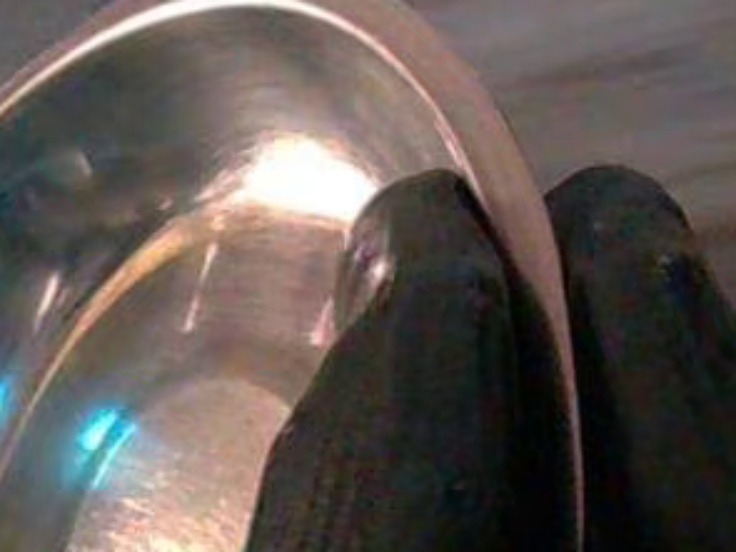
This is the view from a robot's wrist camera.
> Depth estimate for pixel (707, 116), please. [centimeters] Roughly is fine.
I'd estimate 22 cm.
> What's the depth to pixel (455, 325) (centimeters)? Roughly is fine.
I'd estimate 7 cm.
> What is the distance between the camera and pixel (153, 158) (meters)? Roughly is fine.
It's about 0.16 m away.
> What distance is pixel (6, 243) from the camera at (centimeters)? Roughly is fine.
Somewhere near 17 cm.
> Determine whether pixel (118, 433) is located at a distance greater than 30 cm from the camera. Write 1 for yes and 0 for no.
0
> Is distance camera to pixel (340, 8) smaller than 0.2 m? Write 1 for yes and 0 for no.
1
